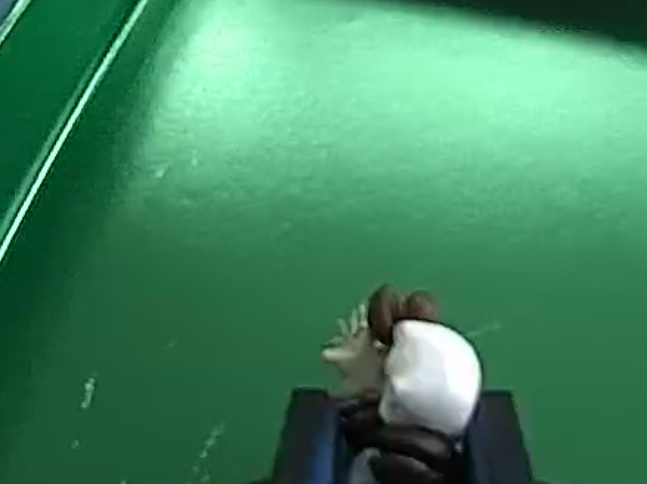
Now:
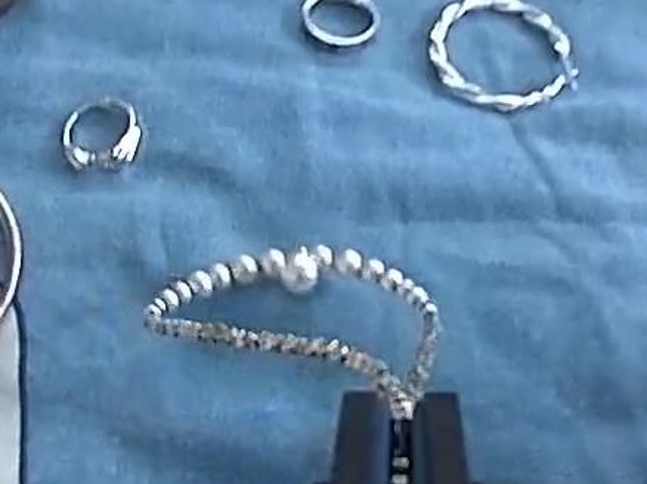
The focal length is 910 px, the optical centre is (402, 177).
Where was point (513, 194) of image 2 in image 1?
out of view
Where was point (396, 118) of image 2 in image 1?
out of view
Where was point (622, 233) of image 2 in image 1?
out of view
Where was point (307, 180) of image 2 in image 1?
out of view
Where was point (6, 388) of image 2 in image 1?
out of view
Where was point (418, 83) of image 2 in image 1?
out of view
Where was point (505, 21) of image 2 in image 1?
out of view
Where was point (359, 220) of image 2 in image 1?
out of view
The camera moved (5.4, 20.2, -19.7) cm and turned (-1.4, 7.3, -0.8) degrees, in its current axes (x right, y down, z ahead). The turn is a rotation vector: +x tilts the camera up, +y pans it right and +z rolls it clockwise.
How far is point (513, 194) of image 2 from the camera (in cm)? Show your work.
In image 1: out of view, so can't triangulate
Depth by eye: about 21.8 cm
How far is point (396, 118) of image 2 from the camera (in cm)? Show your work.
In image 1: out of view, so can't triangulate
Depth by eye: about 22.8 cm
